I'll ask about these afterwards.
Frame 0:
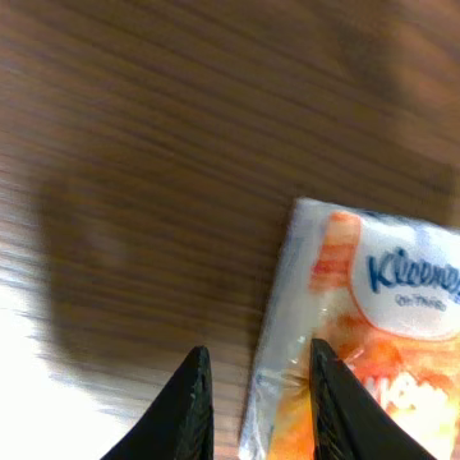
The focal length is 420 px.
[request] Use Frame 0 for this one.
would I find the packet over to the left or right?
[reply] right
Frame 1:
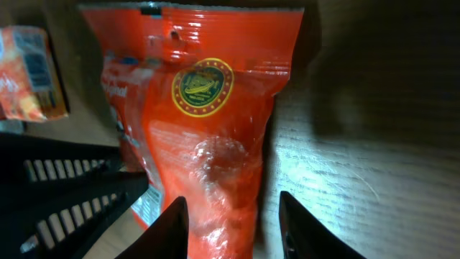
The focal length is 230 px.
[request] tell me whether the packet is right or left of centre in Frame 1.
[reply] left
